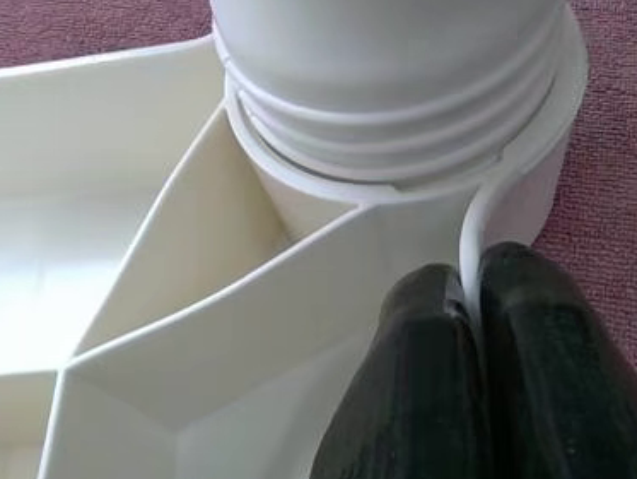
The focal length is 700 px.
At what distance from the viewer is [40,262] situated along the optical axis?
20.1cm

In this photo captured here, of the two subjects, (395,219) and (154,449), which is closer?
(395,219)

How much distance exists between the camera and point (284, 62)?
0.104 m

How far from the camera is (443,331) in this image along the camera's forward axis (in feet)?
0.230

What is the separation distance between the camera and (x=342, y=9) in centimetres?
9.4

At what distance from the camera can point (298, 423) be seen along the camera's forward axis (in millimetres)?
148

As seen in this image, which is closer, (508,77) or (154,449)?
(508,77)

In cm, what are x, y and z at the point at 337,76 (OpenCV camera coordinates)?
(0.3, -2.3, 10.0)

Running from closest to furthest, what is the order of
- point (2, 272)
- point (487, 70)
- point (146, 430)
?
point (487, 70), point (146, 430), point (2, 272)

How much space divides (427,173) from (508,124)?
15 mm

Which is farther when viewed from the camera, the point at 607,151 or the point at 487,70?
the point at 607,151

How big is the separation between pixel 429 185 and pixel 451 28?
26mm

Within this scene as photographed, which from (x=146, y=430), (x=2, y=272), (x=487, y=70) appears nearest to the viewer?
(x=487, y=70)

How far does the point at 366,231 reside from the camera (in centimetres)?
11.6

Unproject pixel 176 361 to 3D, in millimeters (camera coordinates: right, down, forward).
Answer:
(-26, 22, 134)

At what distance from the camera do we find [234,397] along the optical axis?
5.96 inches

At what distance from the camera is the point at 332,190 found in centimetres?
11.6

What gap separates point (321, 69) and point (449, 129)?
0.021m

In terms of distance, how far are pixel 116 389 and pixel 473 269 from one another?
7.7 cm

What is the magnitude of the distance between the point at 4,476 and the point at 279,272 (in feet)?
0.308

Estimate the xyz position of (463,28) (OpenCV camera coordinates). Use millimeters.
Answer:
(20, -29, 95)

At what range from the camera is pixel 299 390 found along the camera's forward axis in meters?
0.150

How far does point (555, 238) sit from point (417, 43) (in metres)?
0.078
